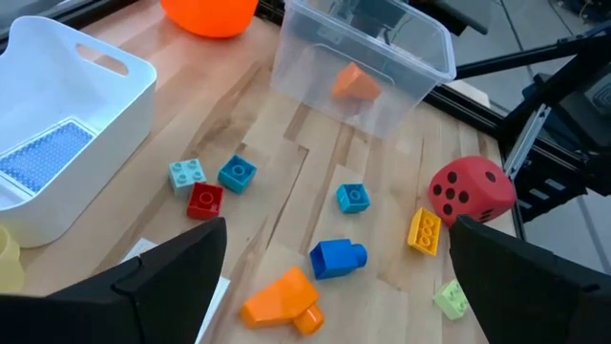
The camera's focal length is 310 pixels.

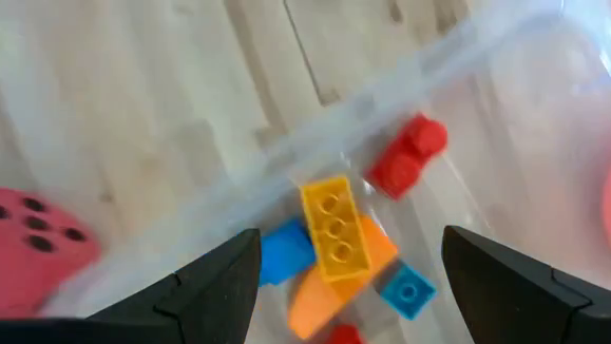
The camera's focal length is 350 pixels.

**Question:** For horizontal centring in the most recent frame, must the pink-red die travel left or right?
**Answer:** right

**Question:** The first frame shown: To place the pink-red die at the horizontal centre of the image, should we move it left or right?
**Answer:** left

